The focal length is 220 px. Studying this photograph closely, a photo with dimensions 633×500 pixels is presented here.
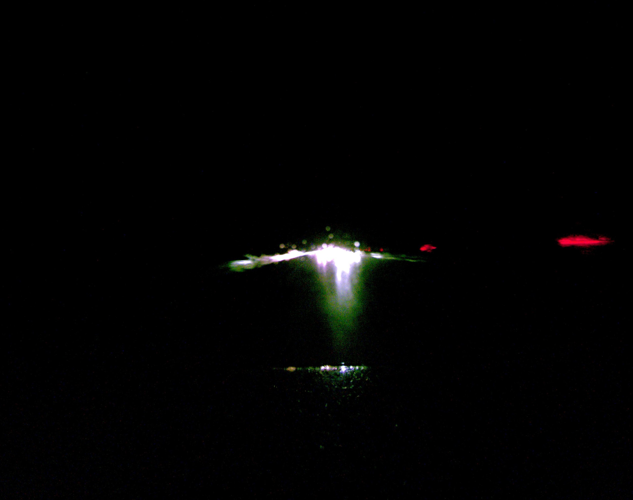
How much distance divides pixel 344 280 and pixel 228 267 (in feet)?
21.6

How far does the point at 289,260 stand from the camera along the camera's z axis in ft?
115

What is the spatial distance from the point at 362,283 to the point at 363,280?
853 mm

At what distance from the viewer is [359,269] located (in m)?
17.7

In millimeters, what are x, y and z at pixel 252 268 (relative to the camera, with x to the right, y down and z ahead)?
(-4873, 1229, 16561)

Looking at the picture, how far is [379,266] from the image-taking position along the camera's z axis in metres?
19.7

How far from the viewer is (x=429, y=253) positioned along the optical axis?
74.2 ft

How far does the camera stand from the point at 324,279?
41.3 feet

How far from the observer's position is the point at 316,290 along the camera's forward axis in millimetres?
9251

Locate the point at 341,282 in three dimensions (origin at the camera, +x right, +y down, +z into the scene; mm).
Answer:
(1191, 1498, 11095)

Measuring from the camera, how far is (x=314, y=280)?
12.5 metres

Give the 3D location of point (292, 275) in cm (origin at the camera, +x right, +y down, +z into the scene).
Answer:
(-168, 154, 1500)

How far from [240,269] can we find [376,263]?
14.0m

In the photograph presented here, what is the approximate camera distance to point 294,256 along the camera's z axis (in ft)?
148

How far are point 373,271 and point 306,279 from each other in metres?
5.40

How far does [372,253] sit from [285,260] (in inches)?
894

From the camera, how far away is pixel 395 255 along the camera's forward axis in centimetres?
3300
